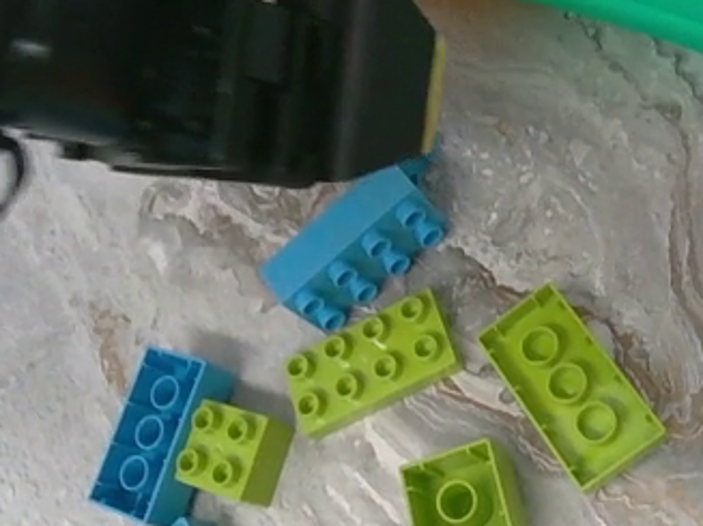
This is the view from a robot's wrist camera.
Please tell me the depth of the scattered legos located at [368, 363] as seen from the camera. Roughly 301 mm.
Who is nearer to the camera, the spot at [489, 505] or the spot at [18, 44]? The spot at [18, 44].
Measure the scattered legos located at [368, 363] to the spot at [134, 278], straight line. Roughly 137 mm.
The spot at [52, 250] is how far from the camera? Roughly 420 mm.
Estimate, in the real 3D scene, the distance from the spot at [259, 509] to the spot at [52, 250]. Roughly 184 mm.
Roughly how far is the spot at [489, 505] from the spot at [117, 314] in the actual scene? Roughly 201 mm.
